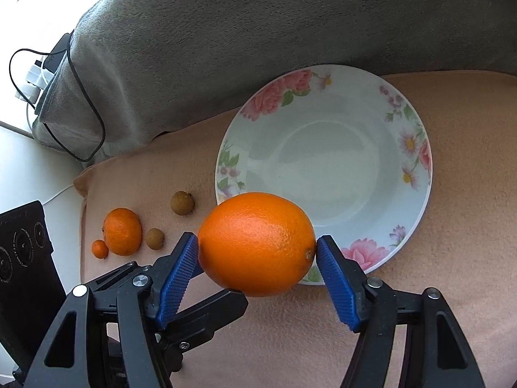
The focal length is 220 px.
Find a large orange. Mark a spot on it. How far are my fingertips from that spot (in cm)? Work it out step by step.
Where the fingertips would meet: at (256, 241), depth ≈ 12.9 cm
Large orange: at (257, 241), depth ≈ 10.3 cm
Forward = object depth − fingertip depth = 10.3 − 12.9 = -2.6 cm
Right of the fingertips ≈ 0.0 cm
Down from the fingertips ≈ -0.7 cm
Distance = √(forward² + right² + down²) = √((-2.6)² + 0.0² + (-0.7)²) = 2.7 cm
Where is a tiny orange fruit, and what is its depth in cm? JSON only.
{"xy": [100, 249], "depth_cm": 32.0}
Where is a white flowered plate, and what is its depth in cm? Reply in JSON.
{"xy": [324, 156], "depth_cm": 17.8}
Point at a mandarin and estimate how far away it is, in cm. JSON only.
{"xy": [123, 231], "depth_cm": 25.6}
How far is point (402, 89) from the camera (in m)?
0.149
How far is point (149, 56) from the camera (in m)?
0.132
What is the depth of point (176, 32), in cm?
11.8
